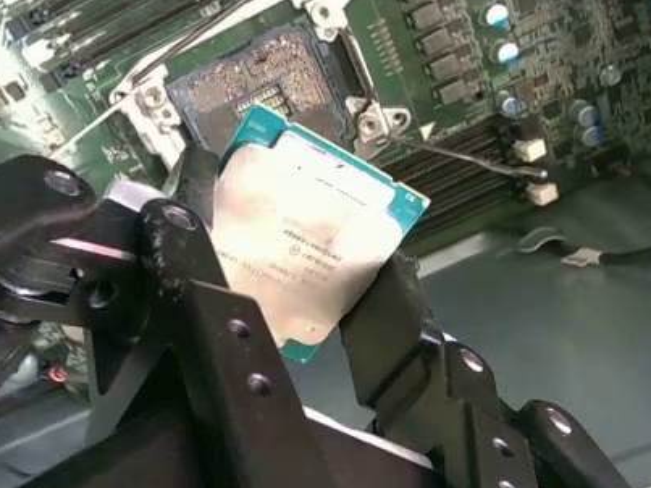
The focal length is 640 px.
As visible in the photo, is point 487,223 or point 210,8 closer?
point 210,8

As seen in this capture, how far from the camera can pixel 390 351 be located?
138mm

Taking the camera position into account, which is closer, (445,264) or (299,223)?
(299,223)

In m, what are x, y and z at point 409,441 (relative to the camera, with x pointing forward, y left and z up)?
(0.114, -0.015, -0.035)

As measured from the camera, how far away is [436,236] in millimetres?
291

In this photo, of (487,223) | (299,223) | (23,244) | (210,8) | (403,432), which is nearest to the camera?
(23,244)

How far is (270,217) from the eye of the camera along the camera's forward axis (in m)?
0.142

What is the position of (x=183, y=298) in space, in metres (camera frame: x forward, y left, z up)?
(0.089, 0.020, -0.008)

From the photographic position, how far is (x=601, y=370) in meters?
0.207

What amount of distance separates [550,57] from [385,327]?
6.71 inches

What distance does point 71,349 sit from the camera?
0.290 meters

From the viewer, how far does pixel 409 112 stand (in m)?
0.266

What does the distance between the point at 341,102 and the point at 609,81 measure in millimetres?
108

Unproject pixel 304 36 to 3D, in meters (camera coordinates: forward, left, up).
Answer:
(0.244, 0.008, 0.078)

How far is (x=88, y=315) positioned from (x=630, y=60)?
0.247 metres

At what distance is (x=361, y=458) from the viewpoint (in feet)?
0.293

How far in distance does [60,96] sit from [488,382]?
0.197m

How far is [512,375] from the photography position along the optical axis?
0.722 feet

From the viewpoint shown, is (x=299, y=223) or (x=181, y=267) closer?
(x=181, y=267)

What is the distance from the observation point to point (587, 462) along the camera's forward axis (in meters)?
0.112

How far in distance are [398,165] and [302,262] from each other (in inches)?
5.32

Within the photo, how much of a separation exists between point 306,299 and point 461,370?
0.044m

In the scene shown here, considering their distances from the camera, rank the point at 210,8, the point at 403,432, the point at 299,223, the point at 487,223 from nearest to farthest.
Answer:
the point at 403,432
the point at 299,223
the point at 210,8
the point at 487,223
